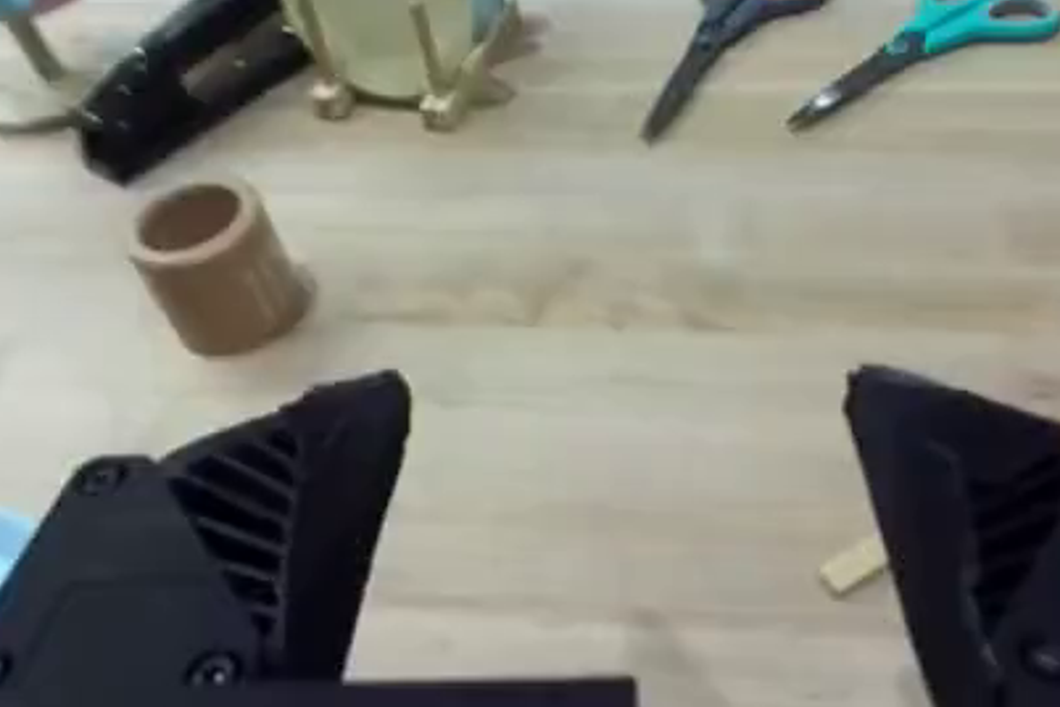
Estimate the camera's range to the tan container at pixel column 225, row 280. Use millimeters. It's about 406mm away.
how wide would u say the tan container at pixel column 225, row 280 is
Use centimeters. Close to 5.7cm.
